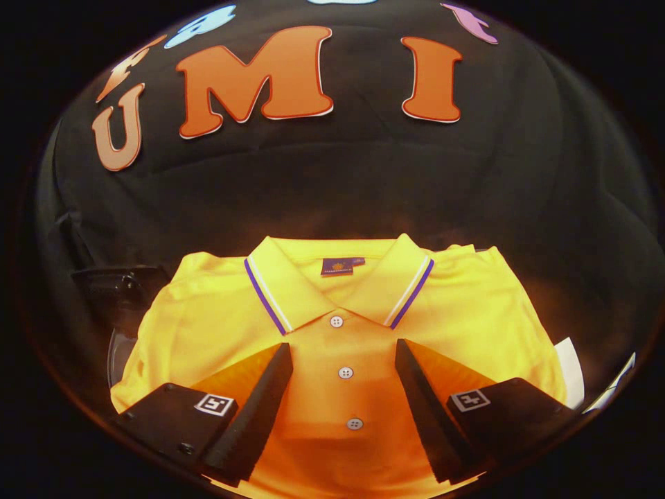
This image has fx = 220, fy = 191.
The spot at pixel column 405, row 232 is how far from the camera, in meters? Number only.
0.640

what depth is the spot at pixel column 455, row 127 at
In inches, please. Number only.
16.1

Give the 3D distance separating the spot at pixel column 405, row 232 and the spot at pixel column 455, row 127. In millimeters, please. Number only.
381

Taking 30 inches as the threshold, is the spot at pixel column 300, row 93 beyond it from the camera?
No.

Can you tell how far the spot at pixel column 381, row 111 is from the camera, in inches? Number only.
15.7

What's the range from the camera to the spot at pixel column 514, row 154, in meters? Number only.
0.424

